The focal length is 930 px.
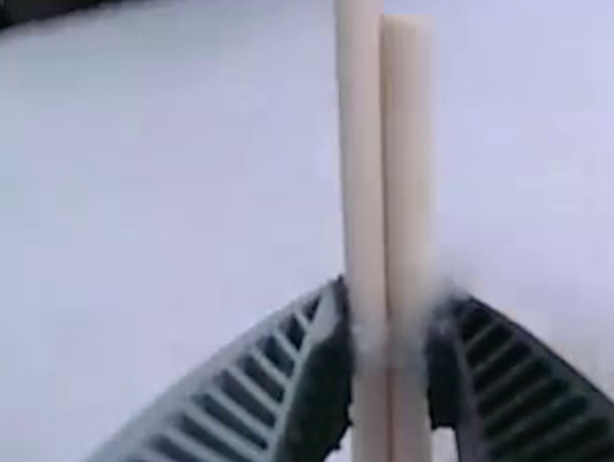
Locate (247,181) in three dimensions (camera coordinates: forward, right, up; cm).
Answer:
(42.2, -2.7, 2.2)

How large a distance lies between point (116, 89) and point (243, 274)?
130mm

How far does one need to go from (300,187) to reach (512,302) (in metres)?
0.11

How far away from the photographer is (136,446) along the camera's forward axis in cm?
9.8

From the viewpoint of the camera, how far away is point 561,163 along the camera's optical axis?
0.39m

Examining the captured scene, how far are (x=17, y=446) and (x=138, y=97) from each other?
16.8 cm

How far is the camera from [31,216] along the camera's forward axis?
44.0 centimetres

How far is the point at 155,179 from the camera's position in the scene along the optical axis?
435mm

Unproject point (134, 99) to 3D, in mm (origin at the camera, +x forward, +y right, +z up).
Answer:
(461, -83, 64)

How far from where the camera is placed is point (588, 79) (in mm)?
405

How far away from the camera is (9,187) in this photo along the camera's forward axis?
0.45m

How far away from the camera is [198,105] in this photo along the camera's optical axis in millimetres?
450

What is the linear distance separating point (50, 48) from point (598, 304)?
30.6cm

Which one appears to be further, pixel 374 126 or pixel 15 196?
pixel 15 196

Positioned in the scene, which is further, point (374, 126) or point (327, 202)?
point (327, 202)

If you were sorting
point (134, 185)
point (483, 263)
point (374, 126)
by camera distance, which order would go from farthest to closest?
1. point (134, 185)
2. point (483, 263)
3. point (374, 126)

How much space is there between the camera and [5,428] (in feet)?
1.29

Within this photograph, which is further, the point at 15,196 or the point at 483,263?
the point at 15,196

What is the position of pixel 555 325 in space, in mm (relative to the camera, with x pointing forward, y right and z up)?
(356, 96, -37)

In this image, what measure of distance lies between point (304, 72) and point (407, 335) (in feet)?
1.07

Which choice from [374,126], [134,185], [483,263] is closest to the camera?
[374,126]

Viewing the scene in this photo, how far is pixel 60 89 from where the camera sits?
476mm
